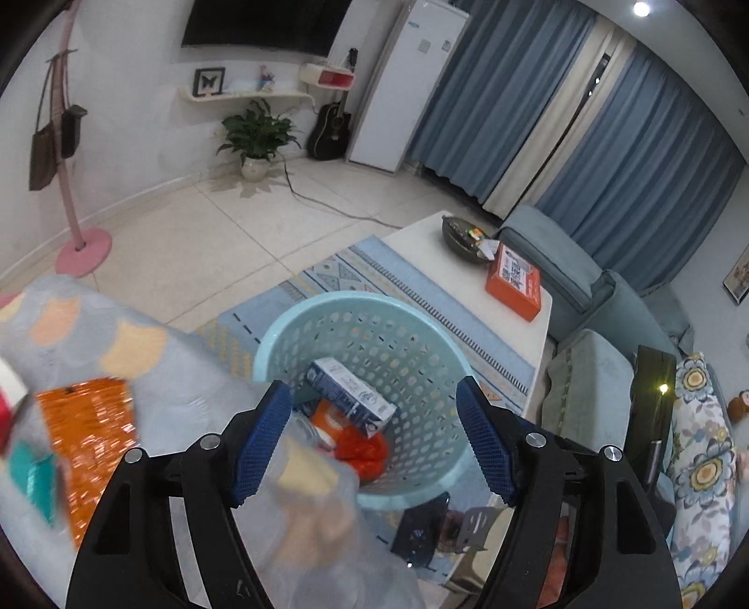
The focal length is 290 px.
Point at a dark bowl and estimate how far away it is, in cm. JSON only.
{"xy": [461, 239], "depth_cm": 100.2}
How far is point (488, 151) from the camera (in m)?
2.108
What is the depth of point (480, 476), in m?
0.519
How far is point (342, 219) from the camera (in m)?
1.678
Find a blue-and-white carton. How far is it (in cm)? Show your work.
Pixel: (349, 396)
Endpoints: (308, 367), (387, 424)
Span in pixels = √((387 - 308)² + (424 - 367)²) = 97 px
Actual span ≈ 13.4 cm
Depth = focal length × actual span / span in pixels = 290 × 13.4 / 97 = 40.1 cm
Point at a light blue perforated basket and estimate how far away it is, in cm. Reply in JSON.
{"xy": [365, 309], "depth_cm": 39.0}
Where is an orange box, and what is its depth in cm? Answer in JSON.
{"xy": [515, 281], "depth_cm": 96.2}
